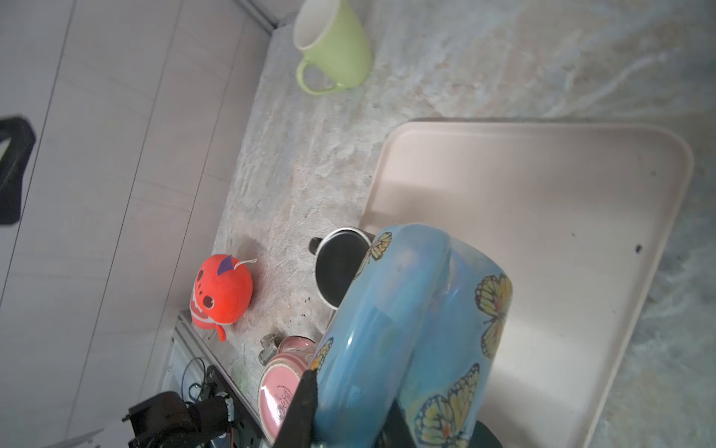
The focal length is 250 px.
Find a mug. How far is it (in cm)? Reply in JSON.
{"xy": [329, 36], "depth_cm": 32.3}
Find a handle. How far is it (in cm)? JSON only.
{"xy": [307, 62], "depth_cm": 35.4}
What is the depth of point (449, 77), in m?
0.32
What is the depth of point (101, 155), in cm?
49.2
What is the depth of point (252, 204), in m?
0.55
